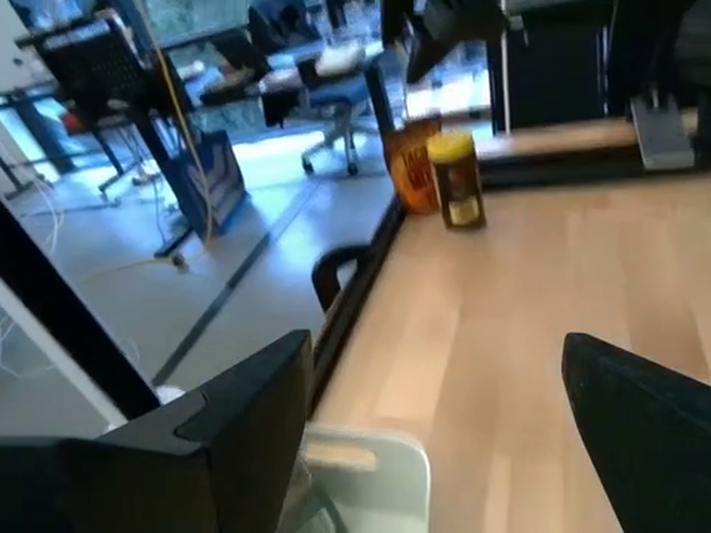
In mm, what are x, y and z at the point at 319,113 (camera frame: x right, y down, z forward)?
(-226, -970, 3057)

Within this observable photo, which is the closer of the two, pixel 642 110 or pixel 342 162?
pixel 642 110

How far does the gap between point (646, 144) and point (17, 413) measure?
7.651 ft

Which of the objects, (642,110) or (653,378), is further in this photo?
(642,110)

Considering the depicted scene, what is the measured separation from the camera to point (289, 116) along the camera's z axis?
3062 mm

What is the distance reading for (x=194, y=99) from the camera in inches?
83.47

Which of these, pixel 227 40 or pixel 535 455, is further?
pixel 227 40

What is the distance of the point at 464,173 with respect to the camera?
50.6cm

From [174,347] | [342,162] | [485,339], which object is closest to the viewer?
[485,339]

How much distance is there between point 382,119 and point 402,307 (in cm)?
190.5

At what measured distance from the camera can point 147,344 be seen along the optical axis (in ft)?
7.018

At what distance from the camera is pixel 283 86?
192.5cm

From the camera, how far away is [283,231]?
2.666 m

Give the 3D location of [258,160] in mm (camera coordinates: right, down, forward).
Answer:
(-698, -767, 3521)

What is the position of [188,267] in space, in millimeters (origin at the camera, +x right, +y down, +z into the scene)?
(-893, 4, 2628)

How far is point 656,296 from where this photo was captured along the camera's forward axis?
0.389 meters

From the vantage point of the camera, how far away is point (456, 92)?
317.6 cm

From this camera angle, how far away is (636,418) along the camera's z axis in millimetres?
75

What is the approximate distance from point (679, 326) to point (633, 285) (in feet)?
0.194

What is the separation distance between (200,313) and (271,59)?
1.182 meters

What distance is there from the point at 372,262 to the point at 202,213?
242.8cm

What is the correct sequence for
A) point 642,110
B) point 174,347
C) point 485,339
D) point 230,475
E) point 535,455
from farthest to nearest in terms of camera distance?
point 174,347 → point 642,110 → point 485,339 → point 535,455 → point 230,475

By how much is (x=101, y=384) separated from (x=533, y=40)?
4.949 feet
